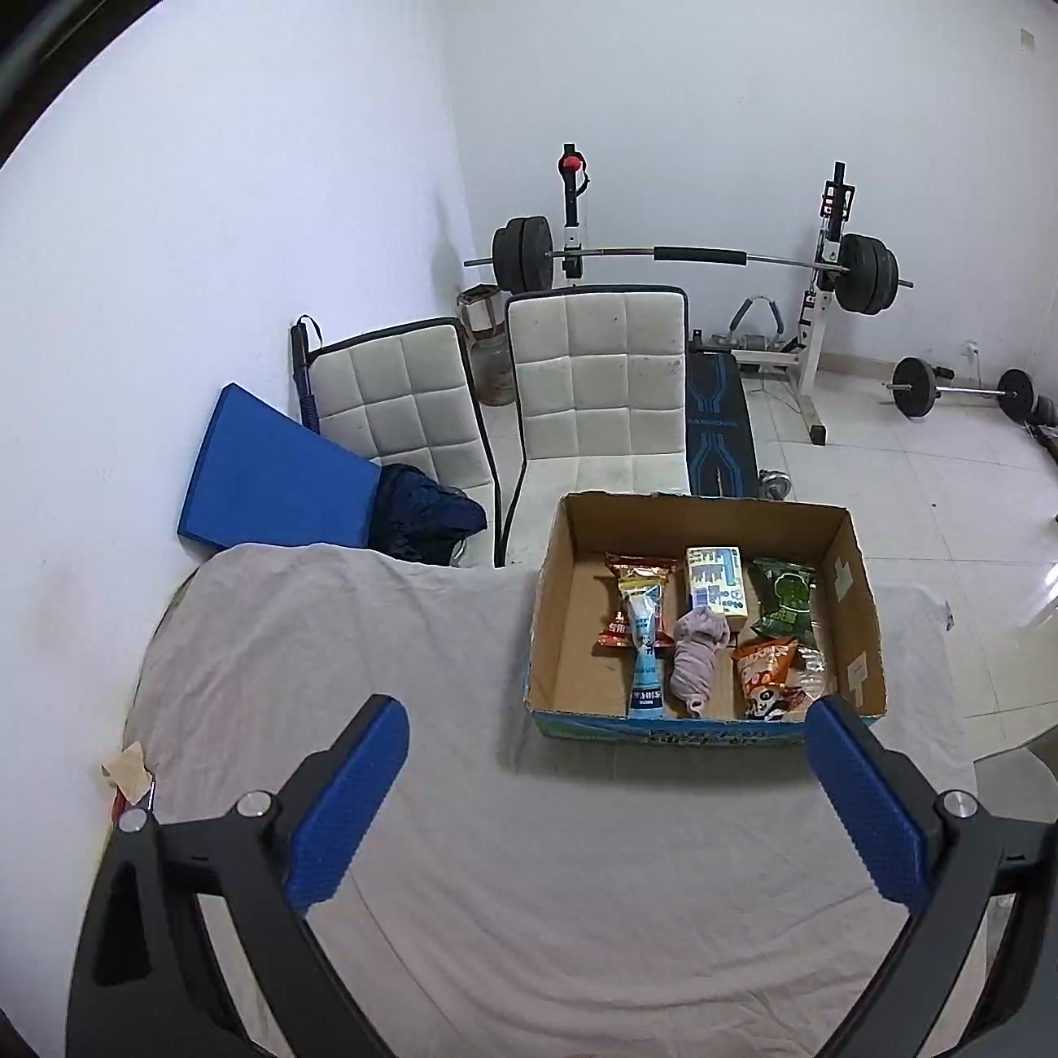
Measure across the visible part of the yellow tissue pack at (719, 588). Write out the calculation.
True size ≈ 6.6 cm
Opposite edges: (688, 592), (744, 586)
Apparent size = √((744 - 688)² + (592 - 586)²) = 56 px
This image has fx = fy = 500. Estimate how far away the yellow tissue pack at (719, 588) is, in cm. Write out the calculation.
Depth = focal length · true size / apparent size = 500 · 6.6 / 56 = 58.9 cm
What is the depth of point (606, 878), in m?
0.408
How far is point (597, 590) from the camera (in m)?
0.613
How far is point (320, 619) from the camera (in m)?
0.595
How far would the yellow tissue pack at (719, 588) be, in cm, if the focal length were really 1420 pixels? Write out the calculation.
Depth = focal length · true size / apparent size = 1420 · 6.6 / 56 = 167.4 cm
